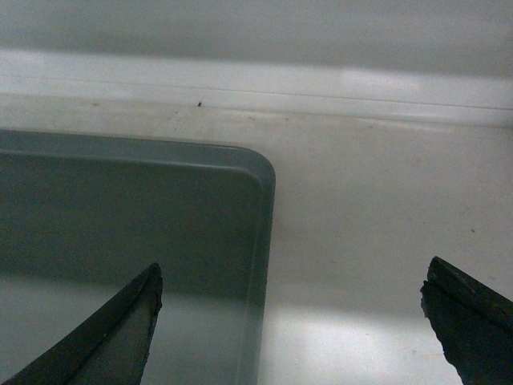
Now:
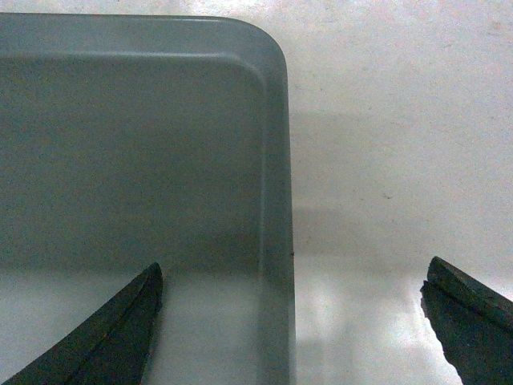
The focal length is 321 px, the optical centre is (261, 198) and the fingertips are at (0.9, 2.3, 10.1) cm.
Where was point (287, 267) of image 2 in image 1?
[261, 288]
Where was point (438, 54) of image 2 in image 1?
[378, 175]
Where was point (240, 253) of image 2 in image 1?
[232, 287]
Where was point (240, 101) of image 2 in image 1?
[246, 194]
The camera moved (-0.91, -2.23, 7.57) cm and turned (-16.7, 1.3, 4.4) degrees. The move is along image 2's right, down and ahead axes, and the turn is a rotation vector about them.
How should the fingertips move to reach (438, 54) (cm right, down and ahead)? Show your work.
Same point in image 1: (378, 175)
Lens distortion: small
Corrected for the turn = (378, 175) rotated by (16.7, -1.3, -4.4) degrees = (372, 67)
Shift in x = 372 − 438 = -66 px
Pixels from centre = 372 − 261 = 111 px
Depth = (focal length × move right − pixels from centre × move ahead) / shift = (321 × (-0.91) − 111 × 7.57) / (-66) = (-292.11 − 840.27) / (-66) = -1132.38 / (-66) = 17.2 cm
Right of the camera = (x − centre x) × depth / focal length = (438 − 261) × 17.2 / 321 = 9.5 cm
Down from the camera = (y − centre y) × depth / focal length = (54 − 198) × 17.2 / 321 = -7.7 cm
From the fingertips = (right, down, depth) − fingertips = (9.5, -7.7, 17.2) − (0.9, 2.3, 10.1) = (8.6, -10.0, 7.1) cm
Between the fingers? no
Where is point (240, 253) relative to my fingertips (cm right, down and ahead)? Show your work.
Same point in image 1: (232, 287)
Lens distortion: small
Corrected for the turn = (232, 287) rotated by (16.7, -1.3, -4.4) degrees = (229, 194)
Shift in y = 194 − 253 = -59 px
Pixels from centre = 194 − 198 = -4 px
Depth = (focal length × move down − pixels from centre × move ahead) / shift = (321 × (-2.23) − (-4) × 7.57) / (-59) = (-715.83 − (-30.28)) / (-59) = -685.55 / (-59) = 11.6 cm
Right of the camera = (x − centre x) × depth / focal length = (240 − 261) × 11.6 / 321 = -0.8 cm
Down from the camera = (y − centre y) × depth / focal length = (253 − 198) × 11.6 / 321 = 2.0 cm
From the fingertips = (right, down, depth) − fingertips = (-0.8, 2.0, 11.6) − (0.9, 2.3, 10.1) = (-1.7, -0.3, 1.5) cm
Between the fingers? maybe
